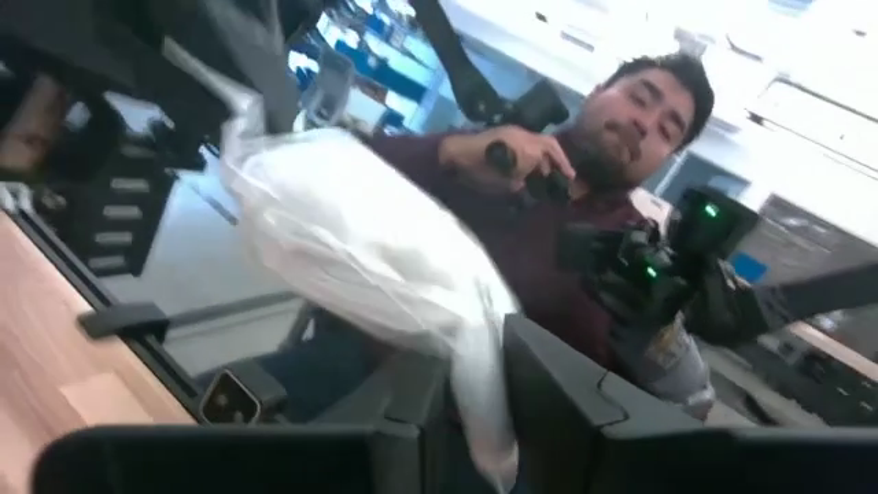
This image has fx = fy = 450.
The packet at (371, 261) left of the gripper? yes
